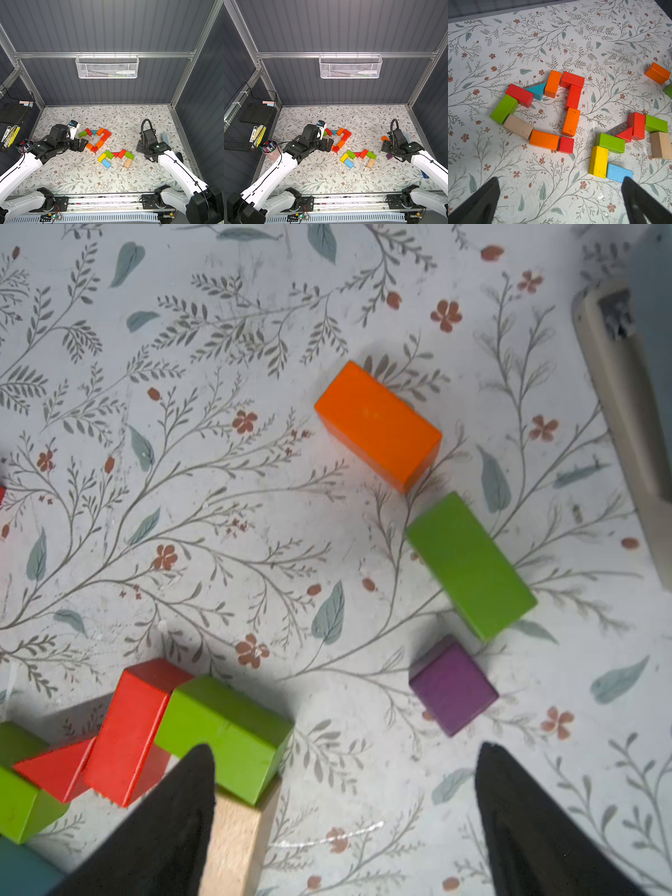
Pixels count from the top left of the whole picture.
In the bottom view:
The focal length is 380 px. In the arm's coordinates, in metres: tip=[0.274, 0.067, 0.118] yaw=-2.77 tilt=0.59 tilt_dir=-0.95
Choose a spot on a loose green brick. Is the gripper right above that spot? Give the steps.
Loose green brick: pixel (472, 564)
Where the gripper would land: (385, 677)
Offset right in the image ≈ 0.042 m
Offset up in the image ≈ 0.055 m
Image right, in the arm's axes = (cos(yaw), sin(yaw)) = (cos(-2.77), sin(-2.77)) = (-0.932, -0.363)
Image up, in the arm's axes = (-sin(yaw), cos(yaw)) = (0.363, -0.932)
Move = offset right * image right + offset up * image up = 0.042 * (-0.932, -0.363) + 0.055 * (0.363, -0.932) = (-0.019, -0.067) m
New position = tip + move = (0.274, 0.067) + (-0.019, -0.067) = (0.255, 0.000) m
Length of the move = sqrt((-0.019)^2 + (-0.067)^2) = 0.070 m
Lined up (within 0.02 m)? 0.070 >= 0.02, so no
